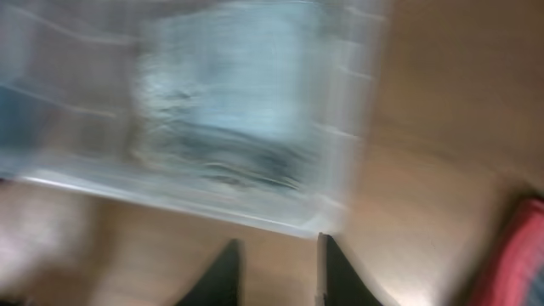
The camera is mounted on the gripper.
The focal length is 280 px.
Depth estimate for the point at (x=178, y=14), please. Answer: 396 mm
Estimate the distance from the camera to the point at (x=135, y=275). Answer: 382 mm
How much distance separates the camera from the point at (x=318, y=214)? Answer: 356 mm
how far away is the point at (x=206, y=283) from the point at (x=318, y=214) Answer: 307 mm
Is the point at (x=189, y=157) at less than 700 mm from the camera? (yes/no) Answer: yes
